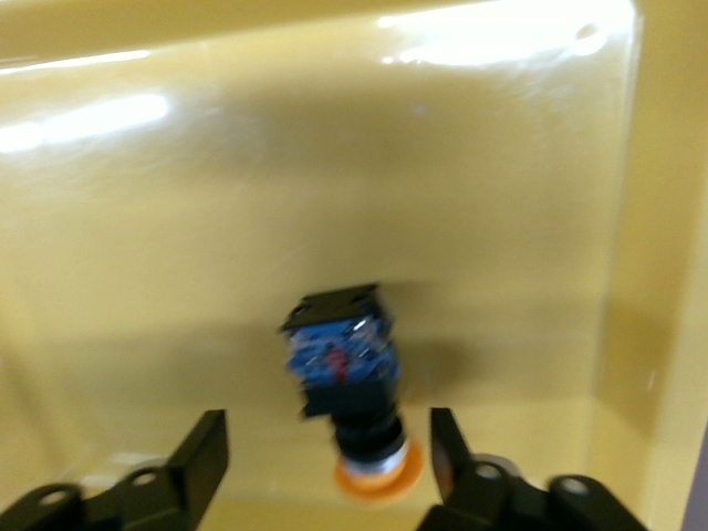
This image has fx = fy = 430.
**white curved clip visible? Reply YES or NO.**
NO

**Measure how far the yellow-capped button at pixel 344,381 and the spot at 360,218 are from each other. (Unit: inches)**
2.3

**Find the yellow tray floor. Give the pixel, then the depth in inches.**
166,253, 7.0 inches

